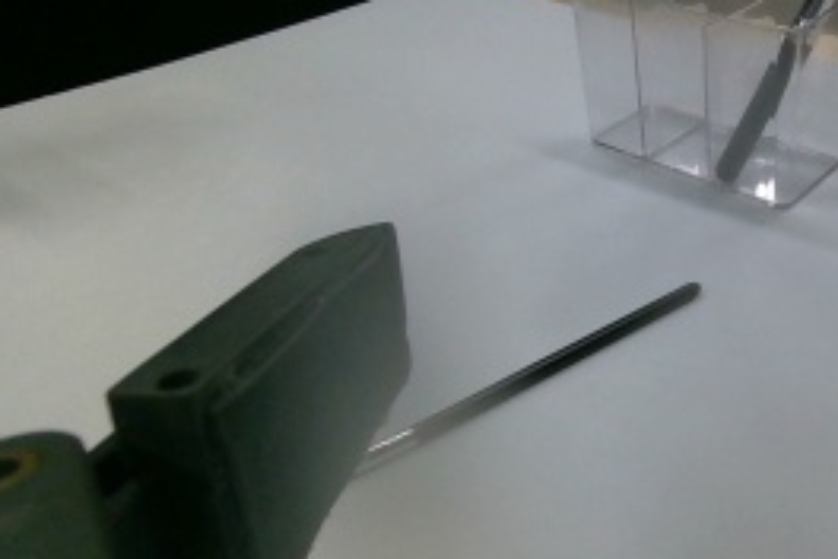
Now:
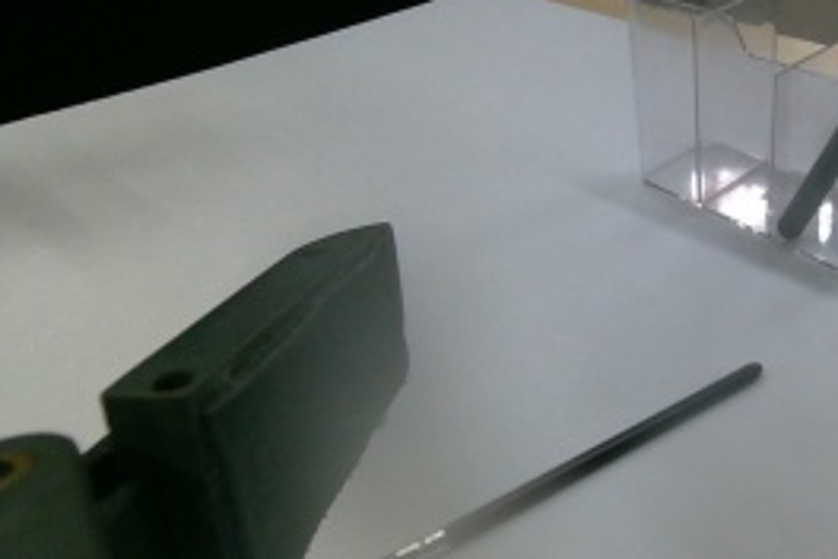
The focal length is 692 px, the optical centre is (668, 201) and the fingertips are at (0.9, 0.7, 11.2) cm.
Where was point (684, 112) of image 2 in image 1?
[625, 73]
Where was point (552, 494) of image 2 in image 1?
[510, 397]
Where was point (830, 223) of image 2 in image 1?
[762, 166]
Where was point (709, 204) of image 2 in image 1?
[654, 157]
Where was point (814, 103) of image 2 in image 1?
[742, 55]
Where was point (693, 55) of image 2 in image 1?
[630, 14]
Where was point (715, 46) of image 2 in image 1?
[649, 3]
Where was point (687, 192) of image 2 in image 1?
[632, 148]
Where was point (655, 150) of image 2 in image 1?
[603, 115]
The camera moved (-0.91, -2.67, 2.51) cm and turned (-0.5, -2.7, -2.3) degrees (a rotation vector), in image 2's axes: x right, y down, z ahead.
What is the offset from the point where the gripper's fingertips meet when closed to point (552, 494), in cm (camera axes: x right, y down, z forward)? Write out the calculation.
Same point in image 1: (510, 397)
Lens distortion: small
With the camera's turn undone = (510, 397) rotated by (0.5, 2.7, 2.3) degrees = (537, 383)
Shift in y = 383 - 494 = -111 px
Pixels from centre = 383 - 201 = 182 px
Depth = (focal length * move down - pixels from centre * move ahead) / shift = (692 * (-2.67) - 182 * 2.51) / (-111) = (-1847.64 - 456.82) / (-111) = -2304.46 / (-111) = 20.8 cm
Right of the camera = (x - centre x) * depth / focal length = (552 - 668) * 20.8 / 692 = -3.5 cm
Down from the camera = (y - centre y) * depth / focal length = (494 - 201) * 20.8 / 692 = 8.8 cm
From the fingertips = (right, down, depth) - fingertips = (-3.5, 8.8, 20.8) - (0.9, 0.7, 11.2) = (-4.4, 8.1, 9.6) cm
Between the fingers? no
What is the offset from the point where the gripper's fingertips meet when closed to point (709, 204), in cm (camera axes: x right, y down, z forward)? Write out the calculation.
Same point in image 1: (654, 157)
Lens distortion: small
With the camera's turn undone = (654, 157) rotated by (0.5, 2.7, 2.3) degrees = (689, 151)
Shift in y = 151 - 204 = -53 px
Pixels from centre = 151 - 201 = -50 px
Depth = (focal length * move down - pixels from centre * move ahead) / shift = (692 * (-2.67) - (-50) * 2.51) / (-53) = (-1847.64 - (-125.5)) / (-53) = -1722.14 / (-53) = 32.5 cm
Right of the camera = (x - centre x) * depth / focal length = (709 - 668) * 32.5 / 692 = 1.9 cm
Down from the camera = (y - centre y) * depth / focal length = (204 - 201) * 32.5 / 692 = 0.1 cm
From the fingertips = (right, down, depth) - fingertips = (1.9, 0.1, 32.5) - (0.9, 0.7, 11.2) = (1.0, -0.6, 21.3) cm
Between the fingers? no
